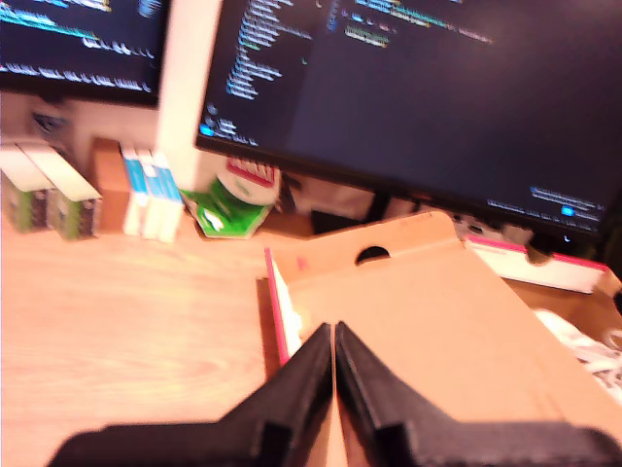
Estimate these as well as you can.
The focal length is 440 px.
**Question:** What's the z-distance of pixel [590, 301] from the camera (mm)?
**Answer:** It's about 544 mm away.

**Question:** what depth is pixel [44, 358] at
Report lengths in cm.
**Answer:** 32.1 cm or so.

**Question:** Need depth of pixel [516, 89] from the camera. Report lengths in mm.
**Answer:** Depth: 504 mm.

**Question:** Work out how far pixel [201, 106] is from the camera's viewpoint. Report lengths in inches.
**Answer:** It's roughly 18.4 in from the lens.

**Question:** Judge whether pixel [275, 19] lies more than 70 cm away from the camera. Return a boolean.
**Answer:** False

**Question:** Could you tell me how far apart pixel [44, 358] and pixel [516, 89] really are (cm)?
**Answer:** Around 52.9 cm.

